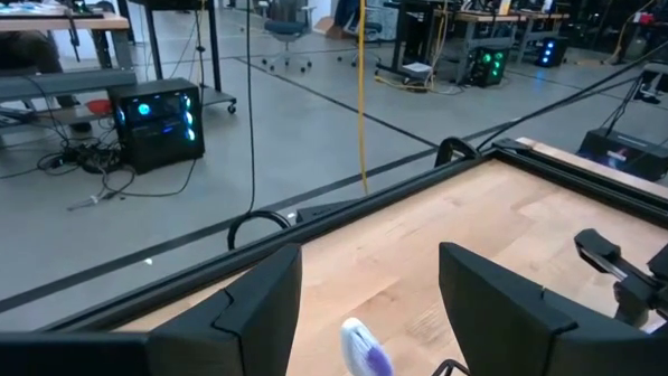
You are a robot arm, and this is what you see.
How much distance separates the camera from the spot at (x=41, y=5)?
2.07 m.
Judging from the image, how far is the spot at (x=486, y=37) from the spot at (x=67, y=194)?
4.81 m.
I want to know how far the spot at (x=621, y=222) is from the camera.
0.55 m.
